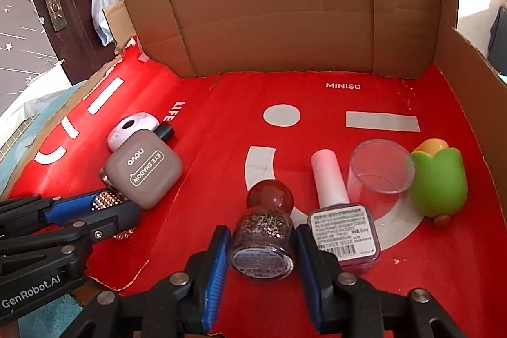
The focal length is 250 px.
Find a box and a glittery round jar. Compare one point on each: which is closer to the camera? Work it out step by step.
Box: pixel (280, 9), depth ≈ 21.0 cm
Glittery round jar: pixel (259, 251), depth ≈ 9.9 cm
Depths: 9.9 < 21.0
Closer to the camera: glittery round jar
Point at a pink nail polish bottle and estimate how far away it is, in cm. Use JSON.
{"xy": [343, 228], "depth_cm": 11.6}
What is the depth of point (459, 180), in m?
0.107
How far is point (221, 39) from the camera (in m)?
0.252
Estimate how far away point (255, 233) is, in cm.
10.4
